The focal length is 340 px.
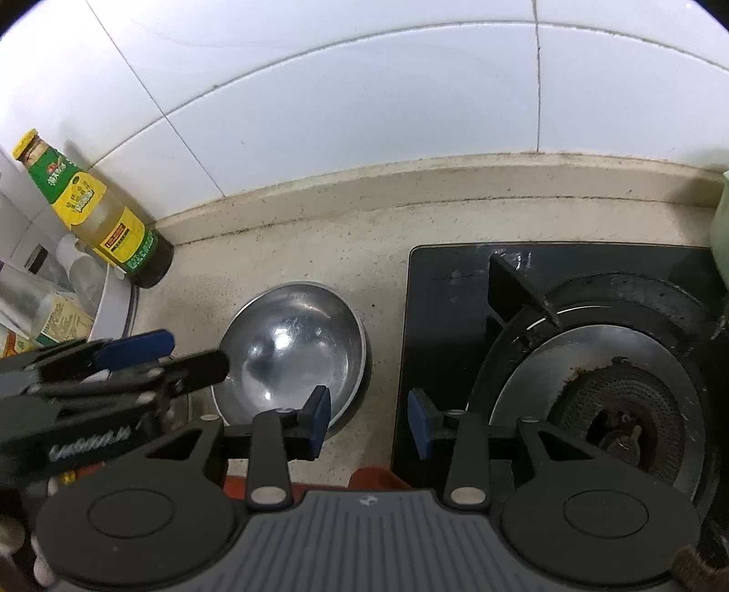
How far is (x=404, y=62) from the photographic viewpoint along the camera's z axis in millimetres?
198

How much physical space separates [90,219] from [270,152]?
0.718 ft

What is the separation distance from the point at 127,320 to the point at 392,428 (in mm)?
352

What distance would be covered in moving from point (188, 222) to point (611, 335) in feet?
1.438

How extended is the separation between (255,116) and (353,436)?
276 mm

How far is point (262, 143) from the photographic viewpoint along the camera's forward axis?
0.278 m

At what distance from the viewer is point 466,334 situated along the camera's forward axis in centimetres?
23.4

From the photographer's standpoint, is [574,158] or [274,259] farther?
[274,259]

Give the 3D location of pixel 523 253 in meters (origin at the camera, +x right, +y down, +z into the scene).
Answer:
(0.125, -0.050, 0.250)

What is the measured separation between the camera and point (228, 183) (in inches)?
12.89

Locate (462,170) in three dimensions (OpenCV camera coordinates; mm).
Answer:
(83, -127, 270)

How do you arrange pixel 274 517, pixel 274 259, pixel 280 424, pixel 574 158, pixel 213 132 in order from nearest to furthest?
1. pixel 274 517
2. pixel 280 424
3. pixel 574 158
4. pixel 213 132
5. pixel 274 259

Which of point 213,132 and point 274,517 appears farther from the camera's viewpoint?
point 213,132

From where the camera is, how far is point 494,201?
29.0cm

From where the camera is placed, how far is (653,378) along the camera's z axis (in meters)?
0.153

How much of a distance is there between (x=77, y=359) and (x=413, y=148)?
300 mm

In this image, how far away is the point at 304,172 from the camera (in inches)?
12.20

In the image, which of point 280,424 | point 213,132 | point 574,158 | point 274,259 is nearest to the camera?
point 280,424

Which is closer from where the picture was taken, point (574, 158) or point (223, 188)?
point (574, 158)

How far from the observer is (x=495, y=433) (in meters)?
0.089

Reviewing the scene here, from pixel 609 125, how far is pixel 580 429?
24.6 cm

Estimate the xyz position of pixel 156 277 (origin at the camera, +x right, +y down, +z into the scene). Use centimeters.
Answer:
(-27.0, -5.0, 37.5)

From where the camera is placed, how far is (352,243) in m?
0.312
